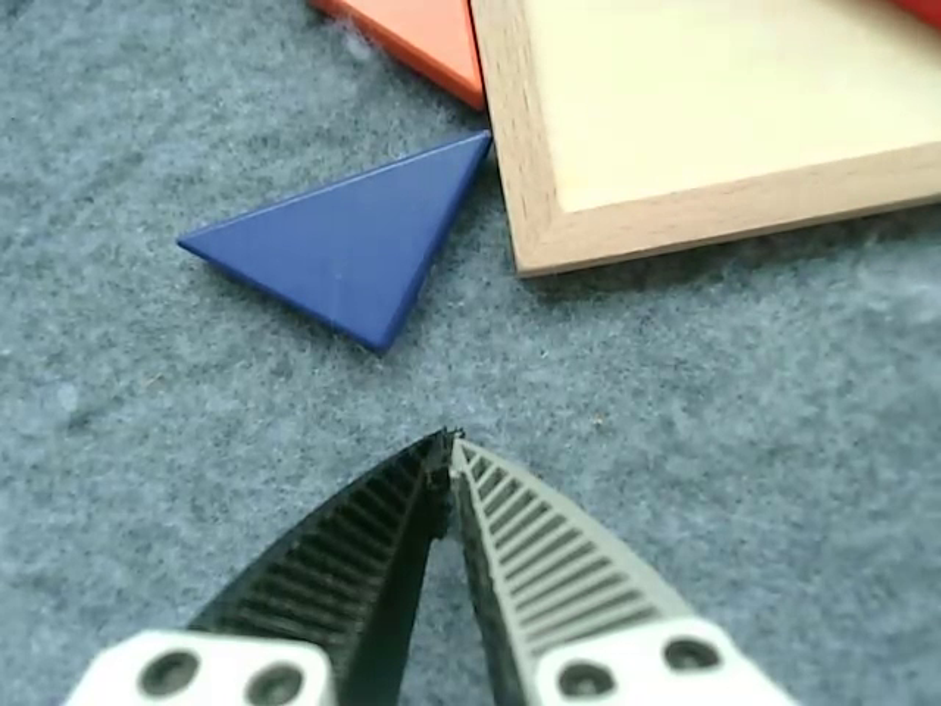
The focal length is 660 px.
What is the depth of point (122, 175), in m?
0.144
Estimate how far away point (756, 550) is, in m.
0.128
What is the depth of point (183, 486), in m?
0.139
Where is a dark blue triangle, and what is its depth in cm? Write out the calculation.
Pixel: (344, 250)
Edge pixels: (333, 186), (389, 344)
Apparent size = sqrt((389 - 333)**2 + (344 - 186)**2) = 168 px
Real size ~ 3.3 cm
Distance from the camera = focal length * real size / apparent size = 660 * 3.3 / 168 = 13.0 cm
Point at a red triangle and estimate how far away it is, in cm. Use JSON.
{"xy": [427, 33], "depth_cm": 12.9}
